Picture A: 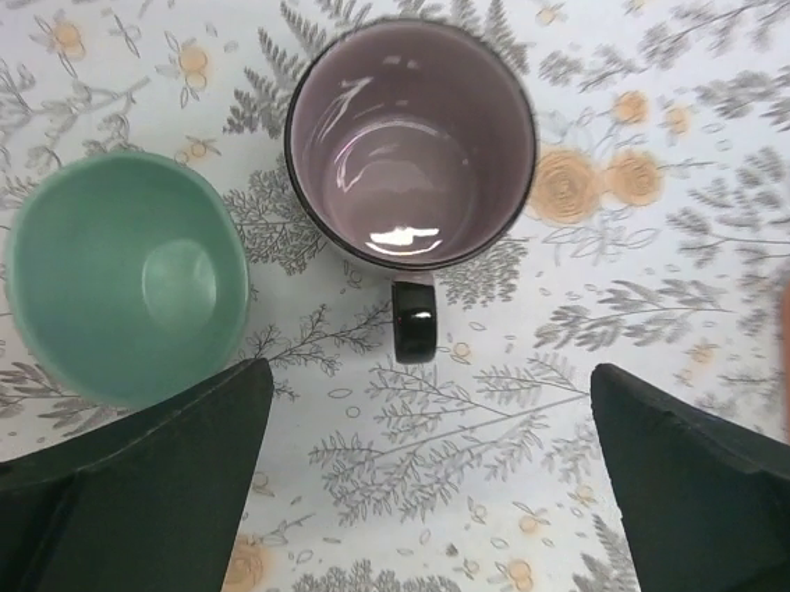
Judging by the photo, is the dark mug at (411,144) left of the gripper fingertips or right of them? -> left
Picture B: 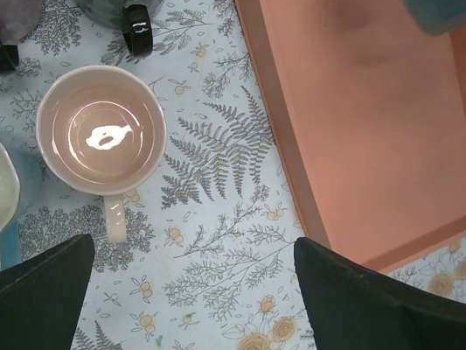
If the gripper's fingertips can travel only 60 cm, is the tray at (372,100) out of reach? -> no
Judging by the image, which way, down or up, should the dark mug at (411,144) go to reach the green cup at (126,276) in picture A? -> down
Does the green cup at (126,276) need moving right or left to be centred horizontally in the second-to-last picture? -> right
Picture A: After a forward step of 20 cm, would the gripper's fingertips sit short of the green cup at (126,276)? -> no
